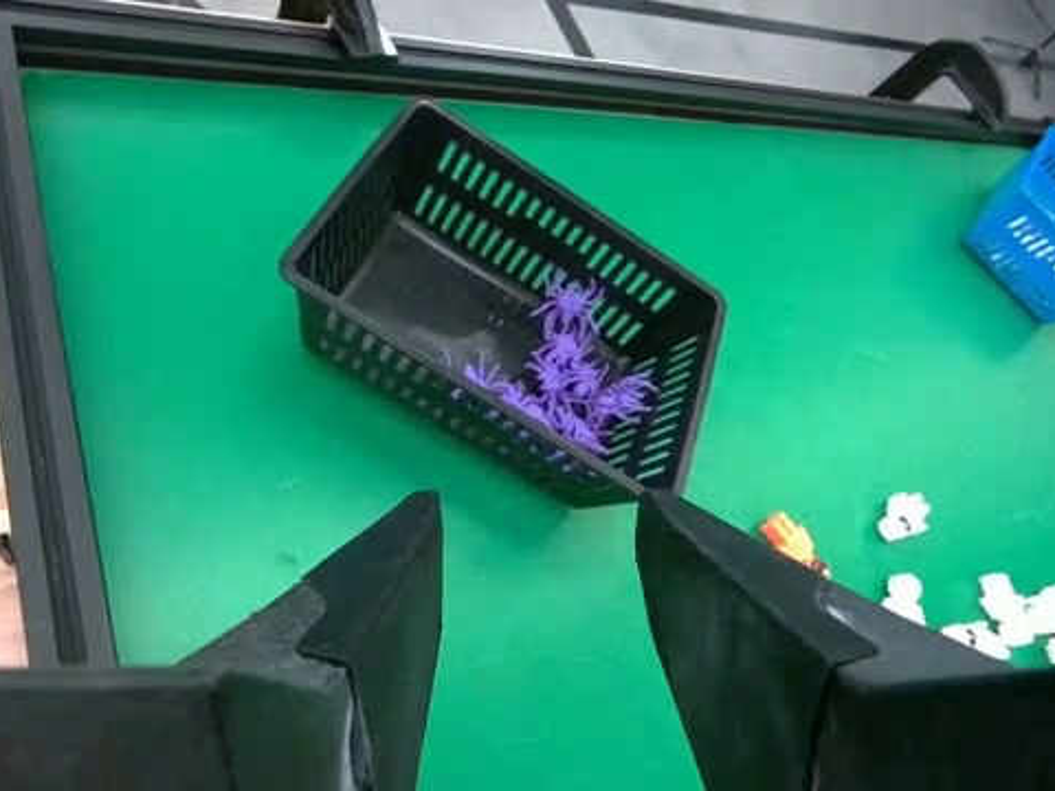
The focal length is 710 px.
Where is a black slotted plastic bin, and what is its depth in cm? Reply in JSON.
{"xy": [361, 251], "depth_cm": 28.7}
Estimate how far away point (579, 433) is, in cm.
28.9
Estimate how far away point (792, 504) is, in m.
0.342
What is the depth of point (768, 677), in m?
0.068
